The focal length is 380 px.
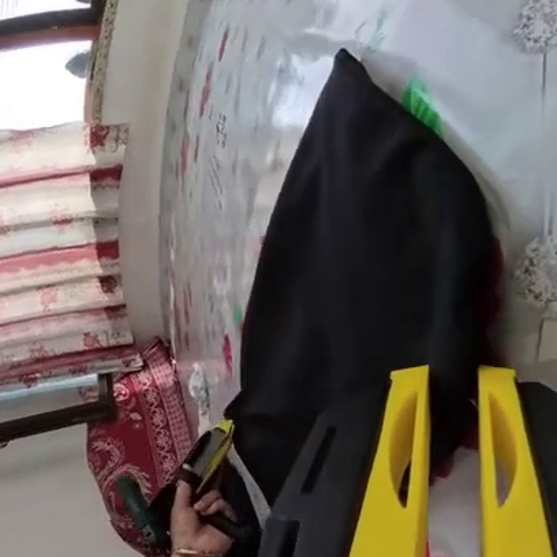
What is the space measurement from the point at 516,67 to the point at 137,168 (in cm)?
203.3

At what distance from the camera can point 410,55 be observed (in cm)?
24.5

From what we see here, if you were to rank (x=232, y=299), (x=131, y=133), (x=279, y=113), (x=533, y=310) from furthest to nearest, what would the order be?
1. (x=131, y=133)
2. (x=232, y=299)
3. (x=279, y=113)
4. (x=533, y=310)

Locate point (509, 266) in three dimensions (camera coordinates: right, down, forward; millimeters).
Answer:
(110, -10, 166)

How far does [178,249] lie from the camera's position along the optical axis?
1.722 m

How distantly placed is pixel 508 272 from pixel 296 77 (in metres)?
0.380

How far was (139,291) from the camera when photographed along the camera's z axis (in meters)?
2.387

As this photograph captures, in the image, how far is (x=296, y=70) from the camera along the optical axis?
1.481 ft

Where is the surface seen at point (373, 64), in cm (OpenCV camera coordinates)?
(6.0, -17.4, 29.1)

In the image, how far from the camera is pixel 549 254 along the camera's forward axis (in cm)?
14.3

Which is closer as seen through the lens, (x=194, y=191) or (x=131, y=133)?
(x=194, y=191)

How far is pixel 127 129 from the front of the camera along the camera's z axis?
5.928ft

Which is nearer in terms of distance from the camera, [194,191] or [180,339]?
[194,191]

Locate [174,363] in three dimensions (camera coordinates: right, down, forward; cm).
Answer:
(-70.0, 51.3, 254.0)

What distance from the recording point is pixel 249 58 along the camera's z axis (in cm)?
68.1

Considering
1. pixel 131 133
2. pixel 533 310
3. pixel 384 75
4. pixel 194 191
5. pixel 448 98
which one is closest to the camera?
pixel 533 310

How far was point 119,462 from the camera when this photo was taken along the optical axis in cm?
211.4

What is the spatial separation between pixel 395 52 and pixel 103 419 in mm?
2548

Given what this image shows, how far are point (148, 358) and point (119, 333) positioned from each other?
0.890 feet

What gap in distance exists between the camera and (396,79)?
0.853 ft

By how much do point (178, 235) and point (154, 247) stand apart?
0.647m

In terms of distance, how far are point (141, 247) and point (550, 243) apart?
7.495 feet

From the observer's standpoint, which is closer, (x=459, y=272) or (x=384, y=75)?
(x=459, y=272)
